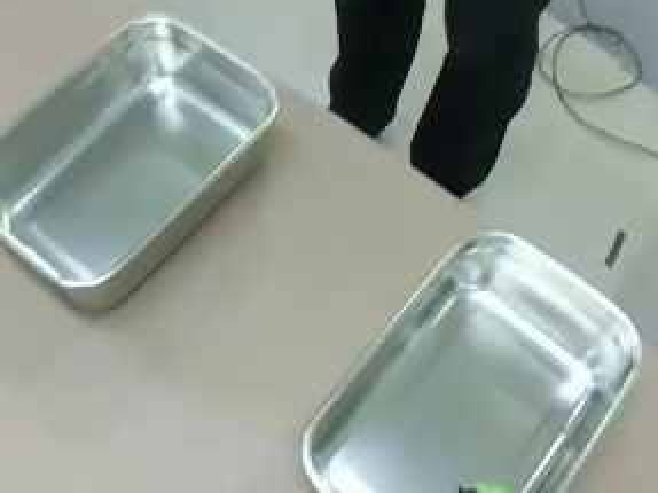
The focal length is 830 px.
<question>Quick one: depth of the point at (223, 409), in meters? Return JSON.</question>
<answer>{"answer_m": 0.470}</answer>
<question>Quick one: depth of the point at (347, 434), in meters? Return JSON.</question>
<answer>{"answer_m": 0.465}</answer>
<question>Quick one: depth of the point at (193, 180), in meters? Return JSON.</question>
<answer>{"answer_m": 0.537}</answer>
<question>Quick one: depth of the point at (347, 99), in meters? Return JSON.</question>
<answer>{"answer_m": 1.499}</answer>
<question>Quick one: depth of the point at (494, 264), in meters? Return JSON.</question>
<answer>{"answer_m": 0.488}</answer>
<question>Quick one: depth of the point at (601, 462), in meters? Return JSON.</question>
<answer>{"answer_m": 0.472}</answer>
